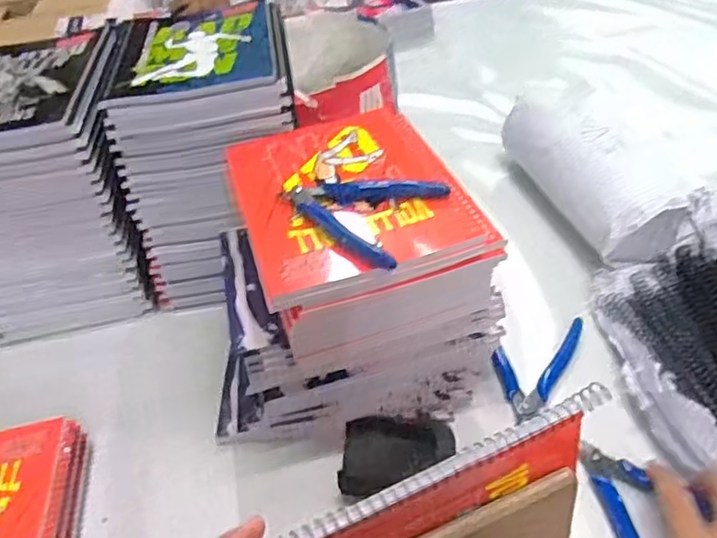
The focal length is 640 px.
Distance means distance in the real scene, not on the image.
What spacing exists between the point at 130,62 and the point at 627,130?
2.042 ft

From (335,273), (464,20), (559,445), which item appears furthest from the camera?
(464,20)

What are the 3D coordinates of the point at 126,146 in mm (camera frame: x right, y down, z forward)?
(-194, -102, 539)

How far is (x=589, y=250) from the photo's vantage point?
642 mm

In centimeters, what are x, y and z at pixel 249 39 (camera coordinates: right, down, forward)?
(-9.9, -21.0, 58.7)

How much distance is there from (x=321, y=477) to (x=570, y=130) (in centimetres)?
43.2

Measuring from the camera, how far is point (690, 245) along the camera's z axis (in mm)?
599

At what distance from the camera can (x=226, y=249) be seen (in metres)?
0.546

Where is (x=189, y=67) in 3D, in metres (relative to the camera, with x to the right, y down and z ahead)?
(-0.147, -0.174, 0.558)

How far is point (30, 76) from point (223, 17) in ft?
0.611

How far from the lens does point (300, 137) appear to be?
542 mm

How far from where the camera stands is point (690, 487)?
0.433 meters

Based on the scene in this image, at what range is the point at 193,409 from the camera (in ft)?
1.842

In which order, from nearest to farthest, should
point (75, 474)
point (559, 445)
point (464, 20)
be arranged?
point (559, 445)
point (75, 474)
point (464, 20)

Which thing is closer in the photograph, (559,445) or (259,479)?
(559,445)

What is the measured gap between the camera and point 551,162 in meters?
0.671

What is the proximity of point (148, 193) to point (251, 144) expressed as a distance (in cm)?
10.5

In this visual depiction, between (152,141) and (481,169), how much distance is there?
1.350 feet

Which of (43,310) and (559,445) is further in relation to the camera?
(43,310)

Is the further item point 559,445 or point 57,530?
point 57,530

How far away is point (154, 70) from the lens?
55.7 centimetres

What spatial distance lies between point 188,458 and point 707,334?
0.444 meters

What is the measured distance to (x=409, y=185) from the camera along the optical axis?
465 mm
